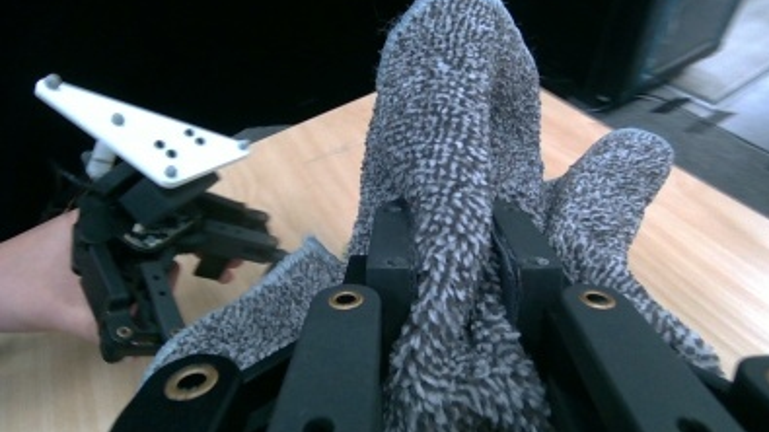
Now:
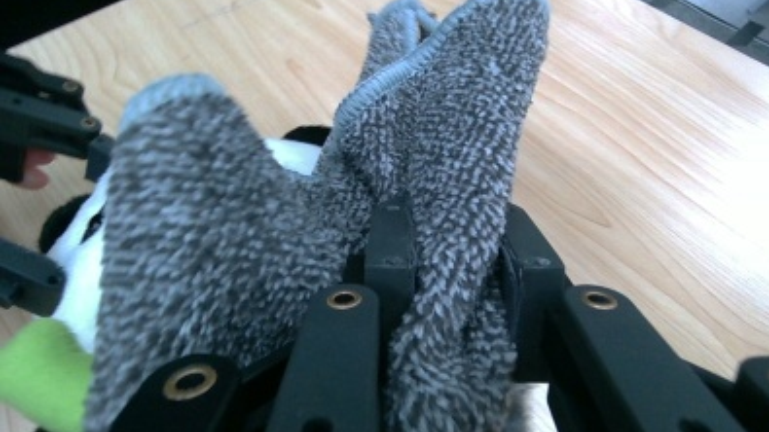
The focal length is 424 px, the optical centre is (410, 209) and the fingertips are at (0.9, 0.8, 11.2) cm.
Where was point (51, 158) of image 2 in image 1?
[240, 264]
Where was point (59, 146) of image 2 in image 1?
[251, 257]
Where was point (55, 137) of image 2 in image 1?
[251, 251]
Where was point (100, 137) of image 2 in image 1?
[277, 250]
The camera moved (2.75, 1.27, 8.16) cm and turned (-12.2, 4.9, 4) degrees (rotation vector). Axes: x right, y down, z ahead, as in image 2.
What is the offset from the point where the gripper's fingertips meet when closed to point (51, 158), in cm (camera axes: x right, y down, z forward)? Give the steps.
In image 1: (240, 264)
Lens distortion: small
Without the rotation = (240, 264) rotated by (12.2, -4.9, -4) degrees = (199, 187)
Shift in x = 199 - 51 = 148 px
Pixels from centre = 199 - 410 = -211 px
Depth = (focal length * move right - pixels from centre * move ahead) / shift = (424 * 2.75 - (-211) * 8.16) / 148 = (1166 - (-1721.76)) / 148 = 2887.76 / 148 = 19.5 cm
Right of the camera ≈ -16.7 cm
Down from the camera ≈ -2.4 cm
From the fingertips = (right, down, depth) - fingertips = (-16.7, -2.4, 19.5) - (0.9, 0.8, 11.2) = (-17.6, -3.2, 8.3) cm
Is that point where the fingertips would close? no
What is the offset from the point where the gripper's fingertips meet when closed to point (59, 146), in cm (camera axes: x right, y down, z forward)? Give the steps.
In image 1: (251, 257)
Lens distortion: small
Without the rotation = (251, 257) rotated by (12.2, -4.9, -4) degrees = (210, 179)
Shift in x = 210 - 59 = 151 px
Pixels from centre = 210 - 410 = -200 px
Depth = (focal length * move right - pixels from centre * move ahead) / shift = (424 * 2.75 - (-200) * 8.16) / 151 = (1166 - (-1632)) / 151 = 2798 / 151 = 18.5 cm
Right of the camera ≈ -15.5 cm
Down from the camera ≈ -2.8 cm
From the fingertips = (right, down, depth) - fingertips = (-15.5, -2.8, 18.5) - (0.9, 0.8, 11.2) = (-16.4, -3.6, 7.3) cm
Is that point where the fingertips would close? no
